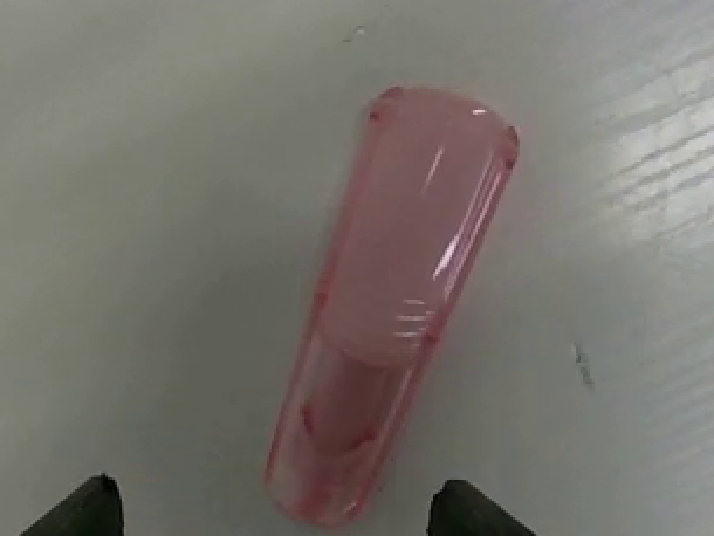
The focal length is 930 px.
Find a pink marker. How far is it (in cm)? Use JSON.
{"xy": [441, 153], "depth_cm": 16.0}
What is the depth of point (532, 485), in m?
0.18
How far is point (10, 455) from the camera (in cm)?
20.2
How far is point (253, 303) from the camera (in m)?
0.18
